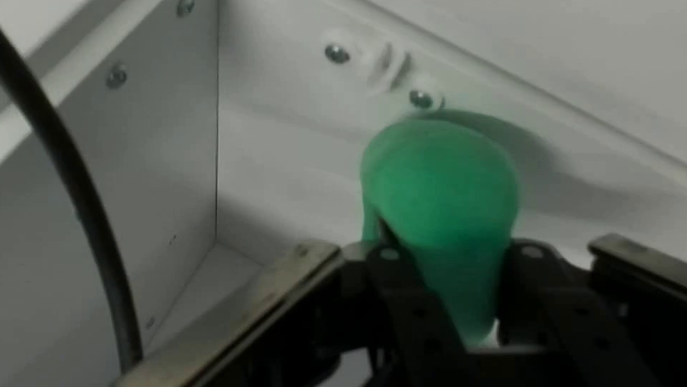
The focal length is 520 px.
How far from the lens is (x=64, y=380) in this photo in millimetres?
229

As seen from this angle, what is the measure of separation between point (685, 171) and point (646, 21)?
4.9 centimetres

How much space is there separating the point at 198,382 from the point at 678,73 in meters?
0.159

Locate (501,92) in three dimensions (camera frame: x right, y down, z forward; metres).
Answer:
(0.047, -0.030, 0.155)

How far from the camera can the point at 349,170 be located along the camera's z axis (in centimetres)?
22.7

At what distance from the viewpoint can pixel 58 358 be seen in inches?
8.24

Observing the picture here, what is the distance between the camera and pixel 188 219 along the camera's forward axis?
29.3cm

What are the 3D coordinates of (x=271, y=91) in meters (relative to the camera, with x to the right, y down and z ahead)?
(-0.028, -0.040, 0.205)

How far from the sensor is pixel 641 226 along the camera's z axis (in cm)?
17.7

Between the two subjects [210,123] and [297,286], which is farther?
[210,123]

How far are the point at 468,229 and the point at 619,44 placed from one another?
0.256 feet

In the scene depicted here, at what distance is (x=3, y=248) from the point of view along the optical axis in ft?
0.444

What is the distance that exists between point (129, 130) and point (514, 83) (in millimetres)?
121

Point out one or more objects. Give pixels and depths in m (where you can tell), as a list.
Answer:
- black cable (53, 129)
- green plush (440, 186): 0.144 m

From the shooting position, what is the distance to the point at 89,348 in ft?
0.777

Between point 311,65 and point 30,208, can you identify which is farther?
point 311,65

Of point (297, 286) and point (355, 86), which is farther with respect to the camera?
point (355, 86)

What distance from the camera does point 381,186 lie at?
15.3 cm
